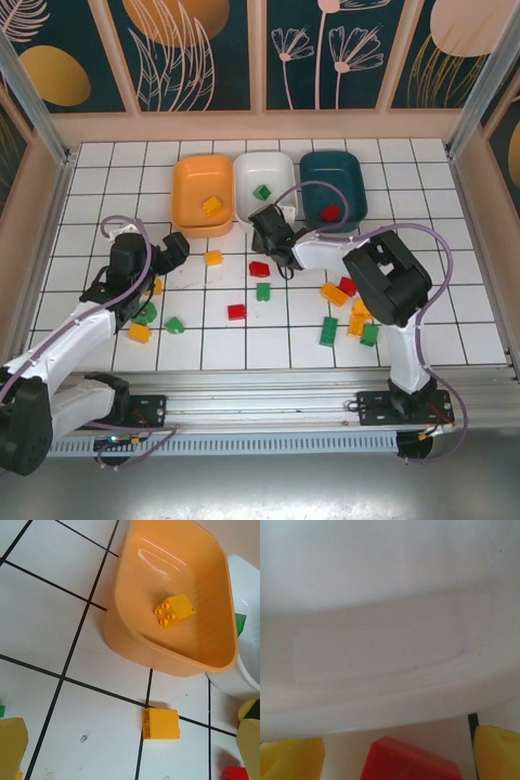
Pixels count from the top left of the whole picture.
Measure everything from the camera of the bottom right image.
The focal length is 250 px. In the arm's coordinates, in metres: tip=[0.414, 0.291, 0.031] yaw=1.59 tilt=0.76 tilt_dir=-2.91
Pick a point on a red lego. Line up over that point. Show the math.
Red lego: at (408, 773)
Where the gripper would land: (397, 742)
Error right in the image: about 0.005 m
Error up in the image: about -0.009 m
Image right, in the arm's axes = (cos(yaw), sin(yaw)) = (cos(1.59), sin(1.59)) = (-0.019, 1.000)
Image up, in the arm's axes = (-sin(yaw), cos(yaw)) = (-1.000, -0.019)
Move = error right * image right + error up * image up = 0.005 * (-0.019, 1.000) + (-0.009) * (-1.000, -0.019) = (0.009, 0.005) m
Goal = tip + move = (0.414, 0.291) + (0.009, 0.005) = (0.423, 0.296) m
Length of the move = sqrt(0.009^2 + 0.005^2) = 0.010 m
Lined up before the move (within 0.02 m)? 0.010 < 0.02, so yes
